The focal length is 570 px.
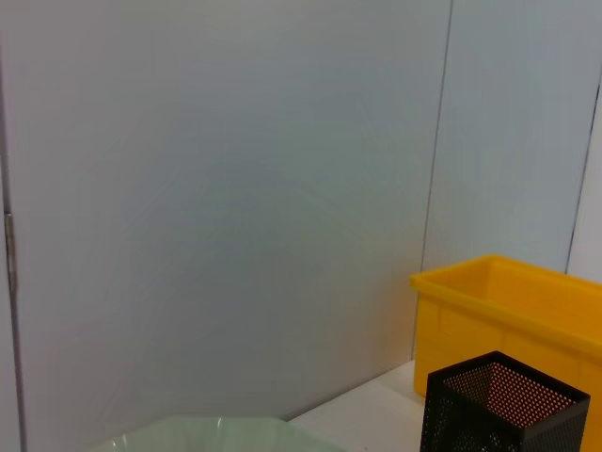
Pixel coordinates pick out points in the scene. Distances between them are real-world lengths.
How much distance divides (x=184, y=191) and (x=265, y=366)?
177mm

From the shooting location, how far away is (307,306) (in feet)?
1.649

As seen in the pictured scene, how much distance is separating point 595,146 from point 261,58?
65.2 centimetres

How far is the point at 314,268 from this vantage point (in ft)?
1.636

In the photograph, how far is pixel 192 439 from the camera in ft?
1.333

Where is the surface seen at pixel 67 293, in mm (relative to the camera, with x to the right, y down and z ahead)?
(-138, 39, 350)

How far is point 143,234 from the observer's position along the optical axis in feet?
1.233

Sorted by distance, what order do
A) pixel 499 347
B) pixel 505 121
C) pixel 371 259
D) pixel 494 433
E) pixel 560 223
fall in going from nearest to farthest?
pixel 494 433 → pixel 499 347 → pixel 371 259 → pixel 505 121 → pixel 560 223

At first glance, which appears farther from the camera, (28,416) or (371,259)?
(371,259)

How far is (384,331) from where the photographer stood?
59.4cm

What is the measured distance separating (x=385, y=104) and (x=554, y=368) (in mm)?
260

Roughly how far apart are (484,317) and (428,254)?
0.142 m

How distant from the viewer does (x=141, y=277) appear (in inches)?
15.07

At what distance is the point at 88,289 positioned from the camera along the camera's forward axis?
0.359 meters

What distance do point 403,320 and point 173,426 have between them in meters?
0.288

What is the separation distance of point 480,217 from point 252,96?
37.7cm

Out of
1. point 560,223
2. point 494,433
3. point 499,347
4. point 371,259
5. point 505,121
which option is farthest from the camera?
point 560,223

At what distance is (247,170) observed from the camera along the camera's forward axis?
424mm

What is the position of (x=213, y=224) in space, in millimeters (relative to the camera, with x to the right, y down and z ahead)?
(-59, -3, 413)

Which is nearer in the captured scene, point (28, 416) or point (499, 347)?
point (28, 416)

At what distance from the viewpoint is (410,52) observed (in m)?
0.525

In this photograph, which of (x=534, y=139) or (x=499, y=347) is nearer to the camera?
(x=499, y=347)

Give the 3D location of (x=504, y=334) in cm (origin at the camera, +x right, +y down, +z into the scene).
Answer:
(17.3, 8.8, 47.7)
